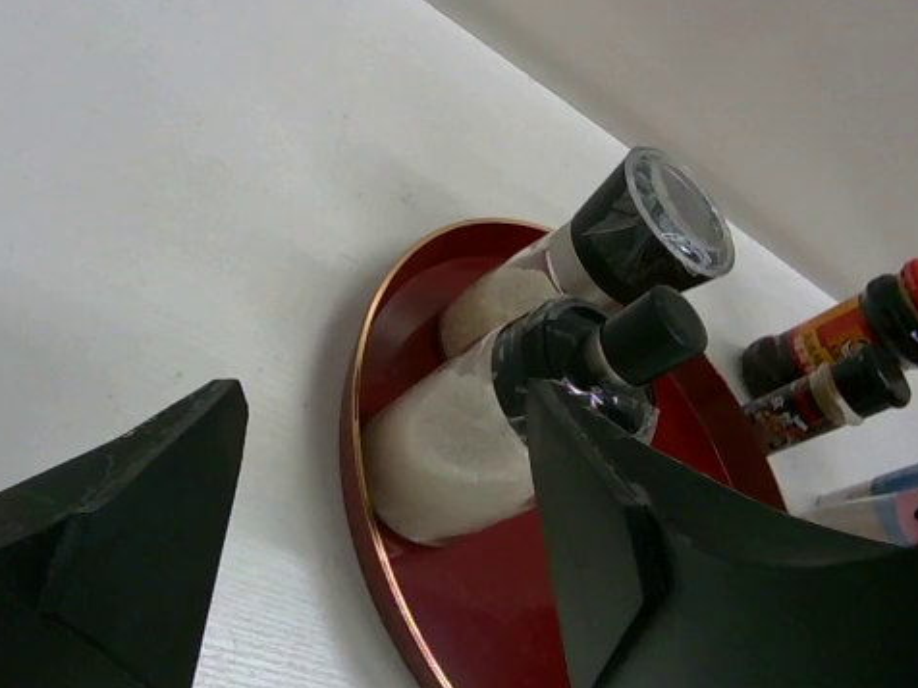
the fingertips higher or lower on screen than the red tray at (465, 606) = higher
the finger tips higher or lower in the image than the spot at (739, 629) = higher
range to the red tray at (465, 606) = 308 mm
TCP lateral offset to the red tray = 29 mm right
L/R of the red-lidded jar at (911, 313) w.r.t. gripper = right
